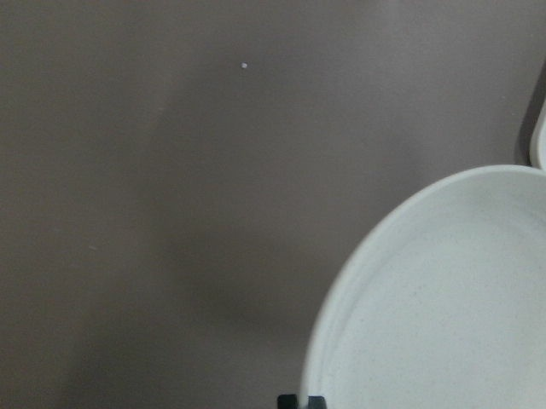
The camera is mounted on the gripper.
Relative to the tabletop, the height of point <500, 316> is 4.3 inches.
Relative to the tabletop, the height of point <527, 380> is 4.4 inches.
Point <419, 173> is 0.0 inches above the tabletop.
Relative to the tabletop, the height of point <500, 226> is 4.4 inches.
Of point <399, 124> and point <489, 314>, point <399, 124> is lower.
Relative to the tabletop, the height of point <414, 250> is 4.2 inches.
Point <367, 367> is 4.2 inches above the tabletop.
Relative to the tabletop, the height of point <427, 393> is 4.3 inches.
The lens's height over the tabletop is 10.3 inches.
